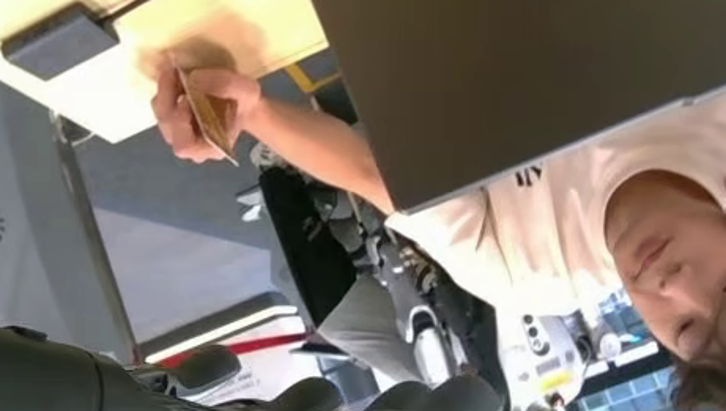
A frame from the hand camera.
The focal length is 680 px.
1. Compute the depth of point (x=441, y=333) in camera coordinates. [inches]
85.4 in.
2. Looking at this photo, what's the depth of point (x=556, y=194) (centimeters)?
It's roughly 88.9 cm from the lens.
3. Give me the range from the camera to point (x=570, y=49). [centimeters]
The camera is 31.1 cm from point (x=570, y=49).
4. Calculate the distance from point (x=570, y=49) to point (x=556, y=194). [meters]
Roughly 0.600 m in a straight line.
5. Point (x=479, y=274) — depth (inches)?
Approximately 36.5 in.
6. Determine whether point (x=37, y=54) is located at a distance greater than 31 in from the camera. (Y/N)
N
